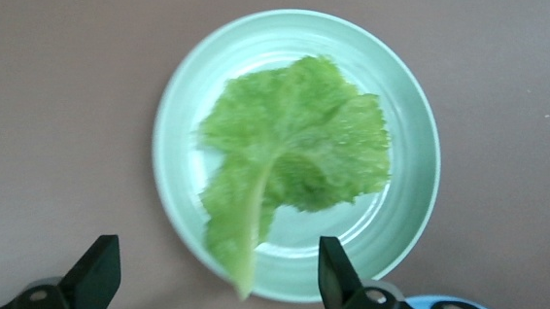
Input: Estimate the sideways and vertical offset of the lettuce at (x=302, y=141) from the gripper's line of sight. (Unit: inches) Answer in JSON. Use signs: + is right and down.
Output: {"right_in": 2.0, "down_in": -1.5}
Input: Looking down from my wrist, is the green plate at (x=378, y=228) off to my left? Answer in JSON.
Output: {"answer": false}
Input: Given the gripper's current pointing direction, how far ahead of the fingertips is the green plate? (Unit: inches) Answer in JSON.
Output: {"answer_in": 4.0}
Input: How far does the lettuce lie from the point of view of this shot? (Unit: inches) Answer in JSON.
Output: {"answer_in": 10.1}
